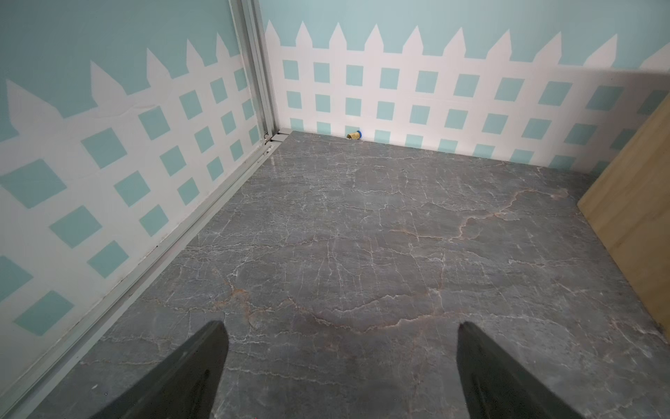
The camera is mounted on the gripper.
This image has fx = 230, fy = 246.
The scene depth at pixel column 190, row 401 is 78 millimetres.
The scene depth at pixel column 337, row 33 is 374 millimetres.
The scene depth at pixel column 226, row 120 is 396 millimetres.
